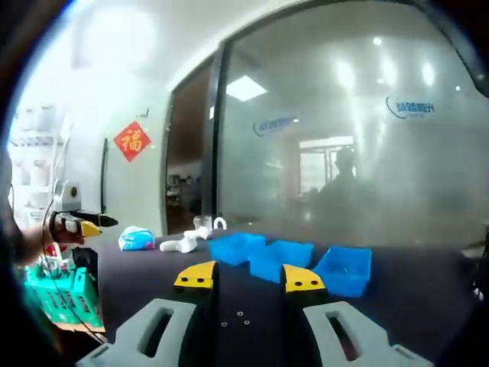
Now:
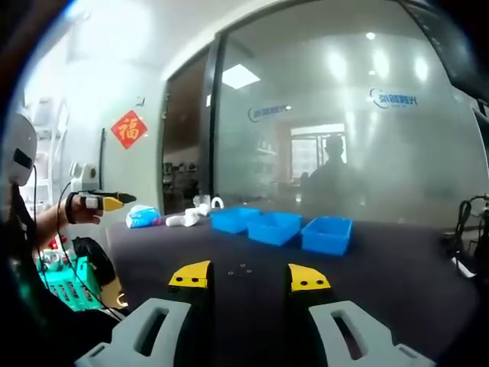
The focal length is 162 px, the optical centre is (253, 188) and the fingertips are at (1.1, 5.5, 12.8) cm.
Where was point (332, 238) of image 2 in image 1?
[352, 279]
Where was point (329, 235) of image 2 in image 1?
[348, 276]
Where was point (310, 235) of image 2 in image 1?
[324, 273]
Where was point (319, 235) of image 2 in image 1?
[337, 276]
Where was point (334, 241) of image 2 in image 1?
[353, 283]
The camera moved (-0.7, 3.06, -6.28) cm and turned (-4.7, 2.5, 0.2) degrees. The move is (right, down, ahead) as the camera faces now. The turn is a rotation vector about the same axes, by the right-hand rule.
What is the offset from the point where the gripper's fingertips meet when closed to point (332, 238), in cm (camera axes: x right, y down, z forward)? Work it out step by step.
Same point in image 1: (352, 279)
Lens distortion: too large to triangulate
Estimated depth ≈ 32.4 cm
Right of the camera ≈ 18.0 cm
Down from the camera ≈ 11.2 cm
From the fingertips = (right, down, depth) − fingertips = (18.0, 11.2, 32.4) − (1.1, 5.5, 12.8) = (16.9, 5.7, 19.6) cm
Between the fingers? no
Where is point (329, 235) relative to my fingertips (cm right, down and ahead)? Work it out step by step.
Same point in image 1: (348, 276)
Lens distortion: too large to triangulate
Estimated depth ≈ 33.0 cm
Right of the camera ≈ 17.5 cm
Down from the camera ≈ 10.8 cm
From the fingertips = (right, down, depth) − fingertips = (17.5, 10.8, 33.0) − (1.1, 5.5, 12.8) = (16.4, 5.3, 20.2) cm
Between the fingers? no
